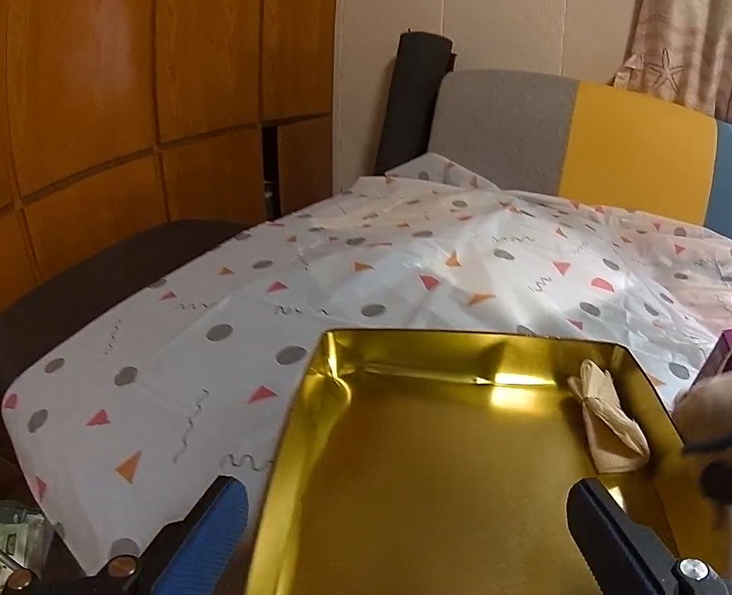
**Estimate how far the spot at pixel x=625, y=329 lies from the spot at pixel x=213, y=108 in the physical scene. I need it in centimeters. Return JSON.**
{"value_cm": 112.3}

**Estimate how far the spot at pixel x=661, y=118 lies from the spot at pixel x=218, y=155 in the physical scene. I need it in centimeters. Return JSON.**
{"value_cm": 119.3}

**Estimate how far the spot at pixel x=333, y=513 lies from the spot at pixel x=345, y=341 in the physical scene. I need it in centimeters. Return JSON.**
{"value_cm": 15.6}

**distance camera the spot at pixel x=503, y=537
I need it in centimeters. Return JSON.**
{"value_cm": 22.5}

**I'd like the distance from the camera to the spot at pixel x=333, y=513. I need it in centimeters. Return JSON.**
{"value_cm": 25.2}

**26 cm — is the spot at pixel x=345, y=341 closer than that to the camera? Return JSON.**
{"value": false}

